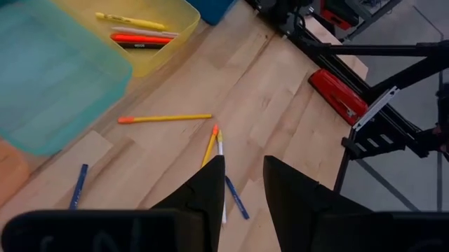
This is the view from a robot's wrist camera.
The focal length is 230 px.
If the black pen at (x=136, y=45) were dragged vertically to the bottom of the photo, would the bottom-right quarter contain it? no
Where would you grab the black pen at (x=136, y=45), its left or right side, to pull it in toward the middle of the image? right
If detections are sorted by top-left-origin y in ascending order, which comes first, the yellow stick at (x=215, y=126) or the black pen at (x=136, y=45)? the black pen
